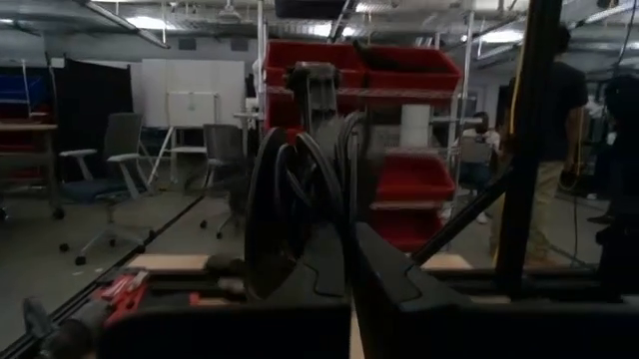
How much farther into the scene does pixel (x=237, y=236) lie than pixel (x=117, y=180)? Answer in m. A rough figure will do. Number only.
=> 0.4
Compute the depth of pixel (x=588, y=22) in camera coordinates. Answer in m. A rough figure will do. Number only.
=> 4.2
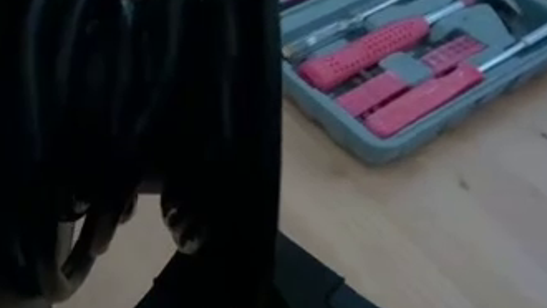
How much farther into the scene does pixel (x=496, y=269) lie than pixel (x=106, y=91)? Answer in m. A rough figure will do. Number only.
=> 0.2
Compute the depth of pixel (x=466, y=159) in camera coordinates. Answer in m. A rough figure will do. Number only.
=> 0.3
